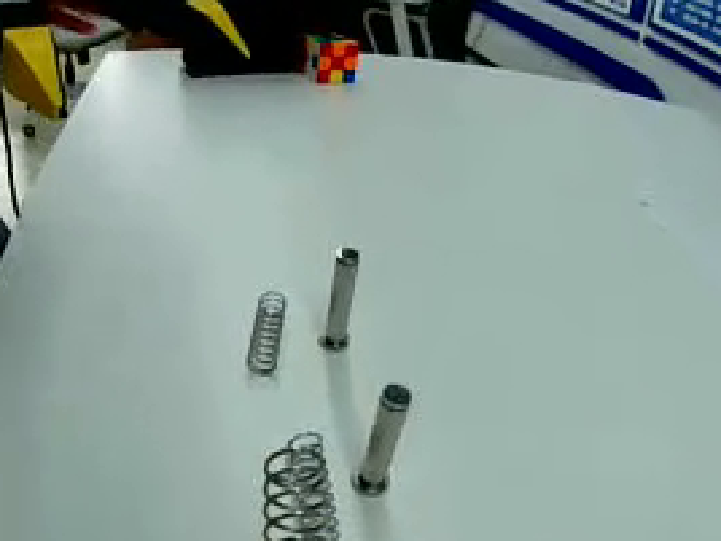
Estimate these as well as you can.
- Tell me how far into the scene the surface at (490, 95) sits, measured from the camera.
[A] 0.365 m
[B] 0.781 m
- B
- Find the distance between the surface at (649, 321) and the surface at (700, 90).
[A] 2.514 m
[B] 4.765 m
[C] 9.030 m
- A
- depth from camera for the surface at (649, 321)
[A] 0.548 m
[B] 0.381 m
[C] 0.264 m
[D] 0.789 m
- B
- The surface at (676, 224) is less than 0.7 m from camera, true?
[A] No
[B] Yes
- B
